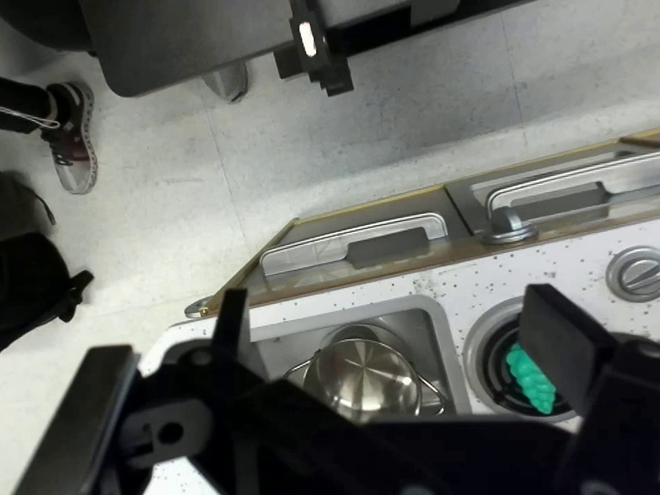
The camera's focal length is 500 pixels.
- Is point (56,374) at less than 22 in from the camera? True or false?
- False.
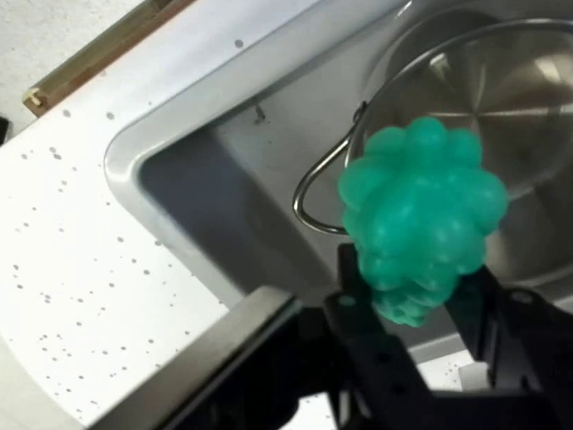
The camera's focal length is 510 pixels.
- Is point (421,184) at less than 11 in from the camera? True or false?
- True.
